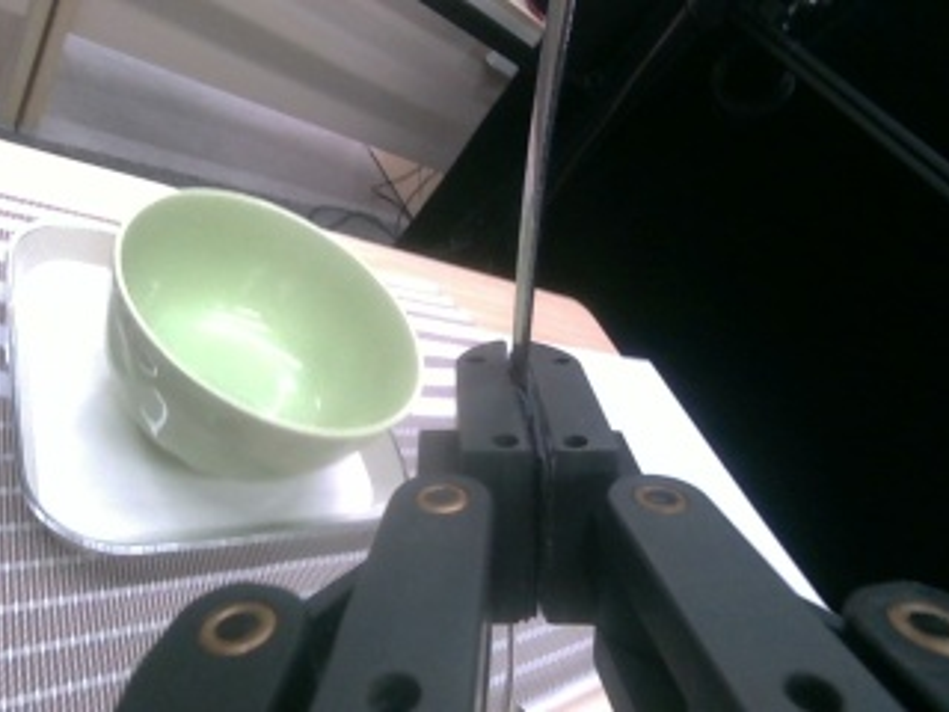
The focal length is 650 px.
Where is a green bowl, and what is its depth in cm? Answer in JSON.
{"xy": [259, 342], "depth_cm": 29.5}
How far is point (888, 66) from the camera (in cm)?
116.3
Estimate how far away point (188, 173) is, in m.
1.602
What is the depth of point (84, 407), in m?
0.235
